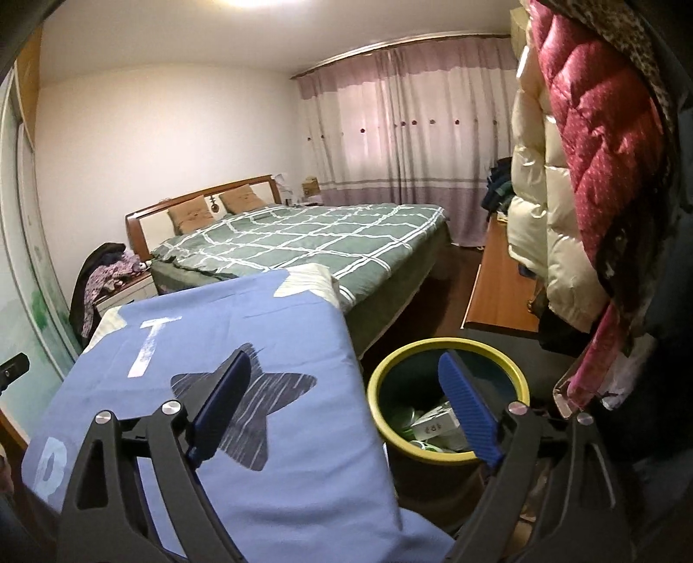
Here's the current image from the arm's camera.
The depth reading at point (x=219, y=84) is 2.29 m.
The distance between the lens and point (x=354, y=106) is 2.89 m.
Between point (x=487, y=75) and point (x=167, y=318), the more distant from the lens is point (x=487, y=75).
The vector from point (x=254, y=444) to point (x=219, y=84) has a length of 3.58 m.
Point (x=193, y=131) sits 2.23 m from the camera.
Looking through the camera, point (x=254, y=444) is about 0.24 m away.
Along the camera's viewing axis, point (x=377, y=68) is 2.49 m out.
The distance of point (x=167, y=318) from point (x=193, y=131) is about 2.75 m.
